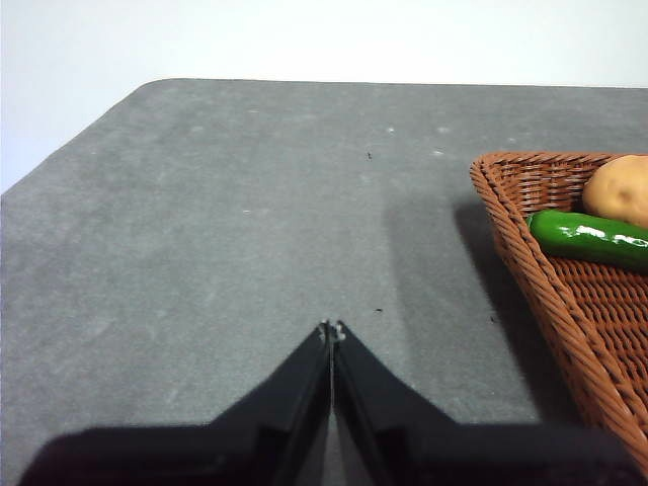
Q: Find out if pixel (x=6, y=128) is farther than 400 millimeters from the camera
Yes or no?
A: Yes.
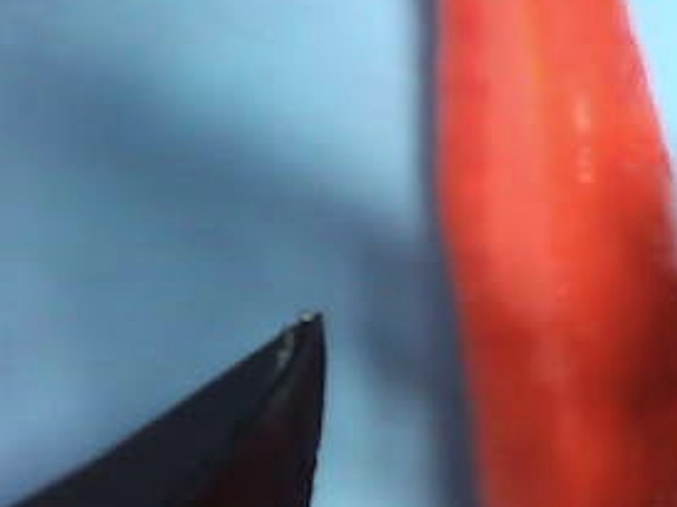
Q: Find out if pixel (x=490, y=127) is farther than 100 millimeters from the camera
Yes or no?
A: Yes.
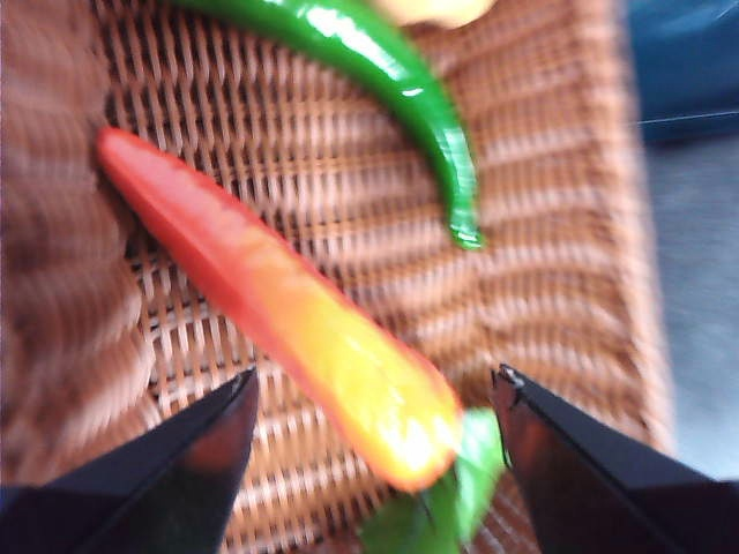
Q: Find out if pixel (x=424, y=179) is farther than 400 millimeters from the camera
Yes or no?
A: No.
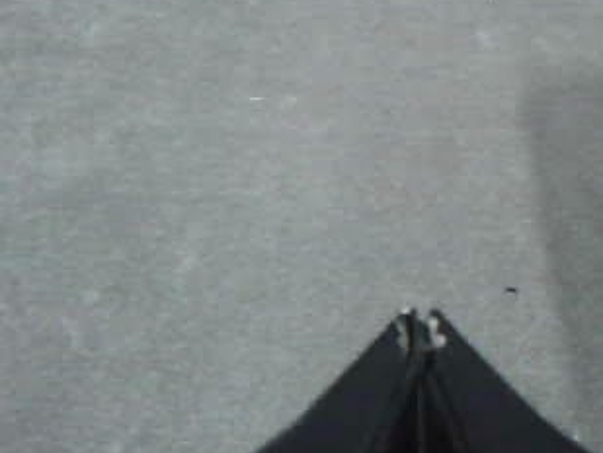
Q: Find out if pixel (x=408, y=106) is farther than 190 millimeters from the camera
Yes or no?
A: Yes.
